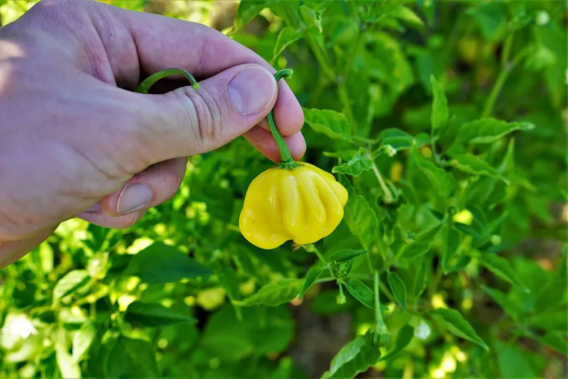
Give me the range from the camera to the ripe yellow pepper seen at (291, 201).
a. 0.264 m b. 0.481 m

a

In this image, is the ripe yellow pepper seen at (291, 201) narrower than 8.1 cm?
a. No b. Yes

b

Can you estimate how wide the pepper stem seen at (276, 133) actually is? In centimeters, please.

0.4 cm

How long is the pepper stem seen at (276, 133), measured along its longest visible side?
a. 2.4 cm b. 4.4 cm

b

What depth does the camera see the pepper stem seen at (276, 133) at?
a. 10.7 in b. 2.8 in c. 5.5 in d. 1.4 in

a

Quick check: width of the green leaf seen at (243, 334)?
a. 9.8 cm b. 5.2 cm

b

